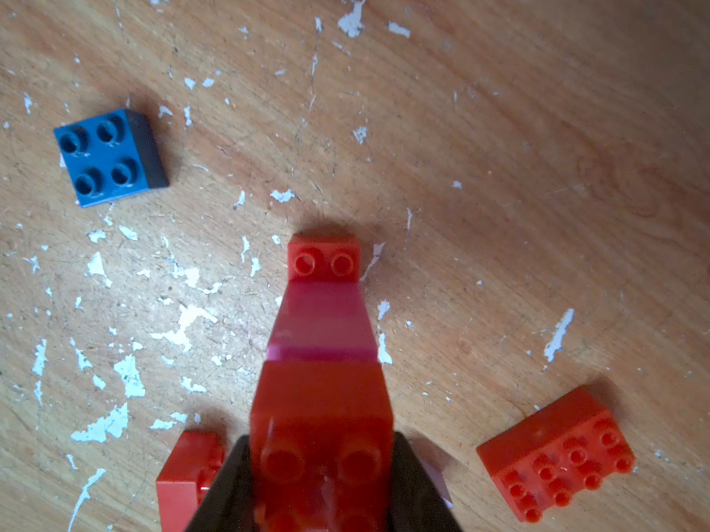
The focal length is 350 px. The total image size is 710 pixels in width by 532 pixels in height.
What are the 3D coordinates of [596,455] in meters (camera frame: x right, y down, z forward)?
(0.117, 0.086, 0.185)

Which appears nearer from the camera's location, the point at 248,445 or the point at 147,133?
the point at 248,445

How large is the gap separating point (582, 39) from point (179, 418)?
26.1 centimetres

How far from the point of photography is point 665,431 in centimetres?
20.9

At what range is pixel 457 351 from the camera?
18.8 cm

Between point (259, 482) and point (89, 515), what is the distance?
0.210m

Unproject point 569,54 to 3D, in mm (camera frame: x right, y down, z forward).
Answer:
(93, -87, 160)

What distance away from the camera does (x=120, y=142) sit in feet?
0.435

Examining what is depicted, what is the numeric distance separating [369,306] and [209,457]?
110 millimetres

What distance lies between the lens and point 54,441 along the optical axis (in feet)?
0.594

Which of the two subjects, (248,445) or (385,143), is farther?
(385,143)

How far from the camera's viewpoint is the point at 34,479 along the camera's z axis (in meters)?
0.186

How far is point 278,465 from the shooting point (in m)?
0.068

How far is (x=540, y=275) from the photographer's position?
18.2cm

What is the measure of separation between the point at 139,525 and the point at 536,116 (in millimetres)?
297

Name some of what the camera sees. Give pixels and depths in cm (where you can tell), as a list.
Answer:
- pink column [322, 322]
- red studded plastic brick [322, 424]: 6.9 cm
- blue square brick [108, 155]: 13.3 cm

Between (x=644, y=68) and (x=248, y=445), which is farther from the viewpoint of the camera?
(x=644, y=68)

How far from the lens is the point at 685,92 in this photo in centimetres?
16.8
